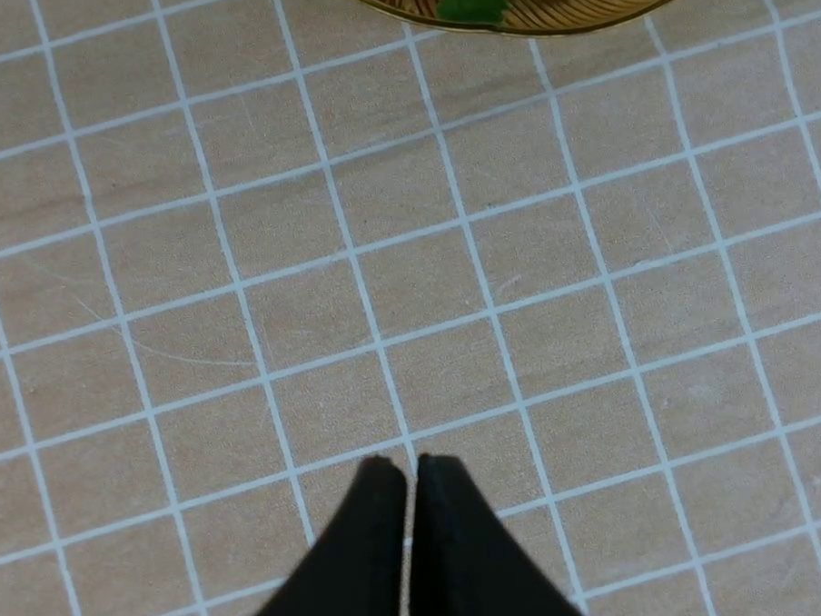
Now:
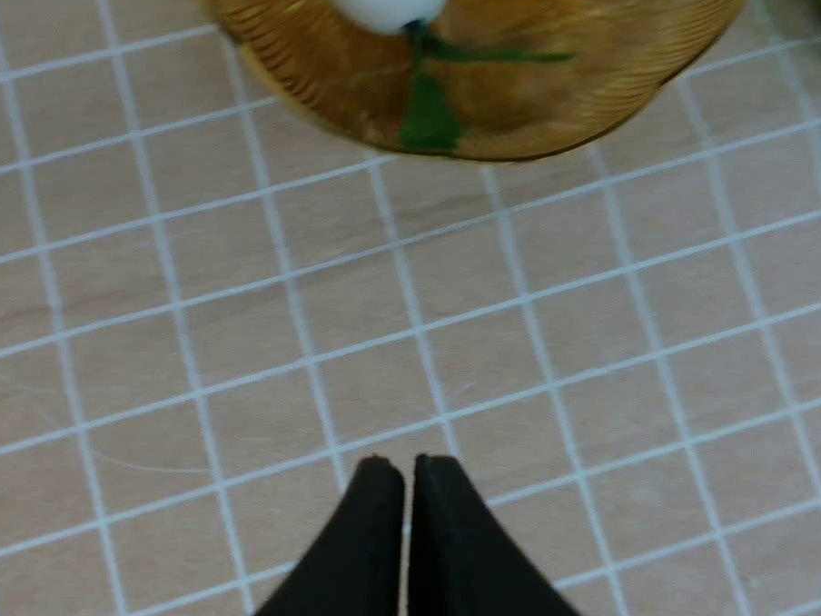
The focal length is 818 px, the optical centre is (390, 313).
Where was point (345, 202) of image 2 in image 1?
[387, 83]
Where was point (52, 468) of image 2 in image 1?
[92, 360]
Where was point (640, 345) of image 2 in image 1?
[700, 236]
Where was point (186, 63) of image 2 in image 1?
out of view
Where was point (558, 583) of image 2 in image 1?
[606, 478]
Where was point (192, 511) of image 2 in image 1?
[235, 404]
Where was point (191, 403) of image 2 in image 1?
[232, 296]
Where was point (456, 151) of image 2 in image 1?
[500, 24]
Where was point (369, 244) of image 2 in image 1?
[412, 129]
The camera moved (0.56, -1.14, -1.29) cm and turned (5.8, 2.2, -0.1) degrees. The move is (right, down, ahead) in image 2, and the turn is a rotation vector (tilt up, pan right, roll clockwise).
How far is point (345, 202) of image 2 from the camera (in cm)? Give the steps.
Match in image 1: (387, 83)
Lens distortion: small
Corrected for the turn = (387, 83) rotated by (-5.8, -2.2, 0.1) degrees = (356, 170)
Shift in y = 170 - 202 = -32 px
Pixels from centre = 170 - 313 = -143 px
Depth = (focal length * move down - pixels from centre * move ahead) / shift = (818 * (-1.14) - (-143) * (-1.29)) / (-32) = (-932.52 - 184.47) / (-32) = -1116.99 / (-32) = 34.9 cm
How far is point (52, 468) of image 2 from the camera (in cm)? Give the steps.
Match in image 1: (92, 360)
Lens distortion: small
Corrected for the turn = (92, 360) rotated by (-5.8, -2.2, 0.1) degrees = (52, 445)
Shift in y = 445 - 468 = -23 px
Pixels from centre = 445 - 313 = 132 px
Depth = (focal length * move down - pixels from centre * move ahead) / shift = (818 * (-1.14) - 132 * (-1.29)) / (-23) = (-932.52 - (-170.28)) / (-23) = -762.24 / (-23) = 33.1 cm
